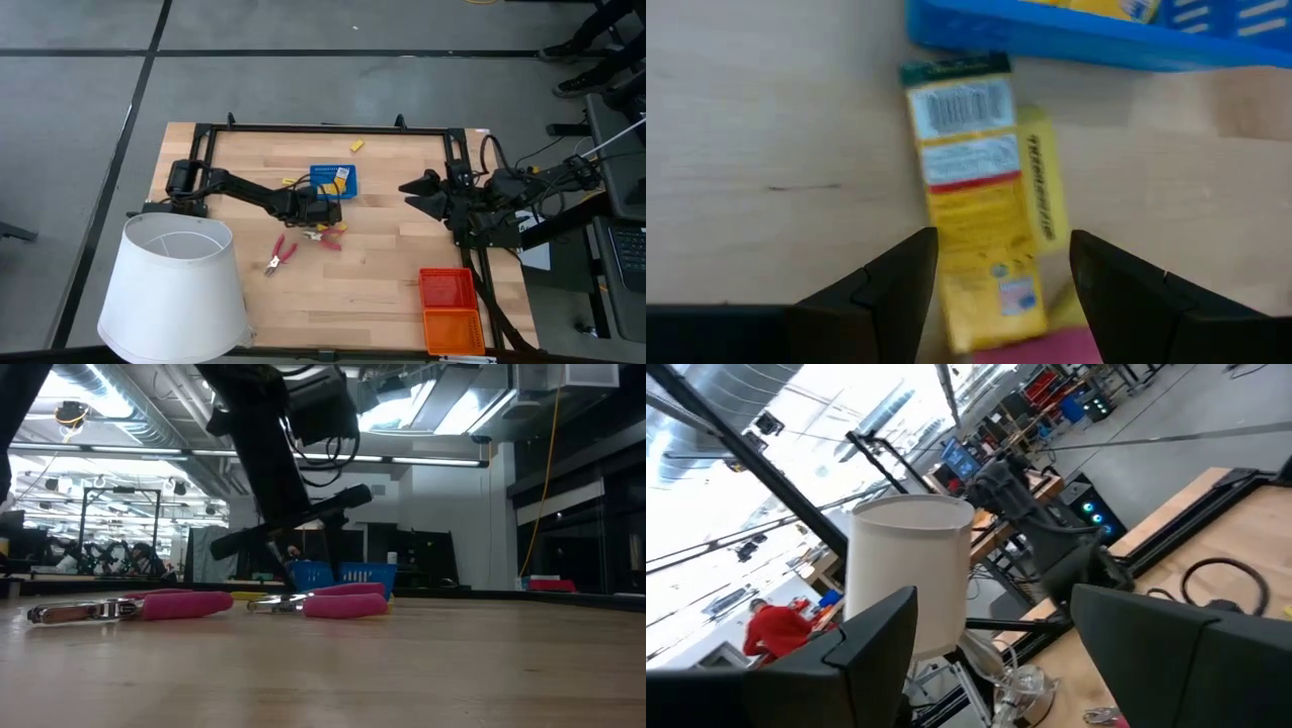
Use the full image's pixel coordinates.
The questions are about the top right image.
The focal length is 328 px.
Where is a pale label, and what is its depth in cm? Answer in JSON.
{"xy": [971, 158], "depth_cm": 11.0}
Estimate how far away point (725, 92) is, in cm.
9.8
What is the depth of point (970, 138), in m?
0.109
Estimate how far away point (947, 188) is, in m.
0.109
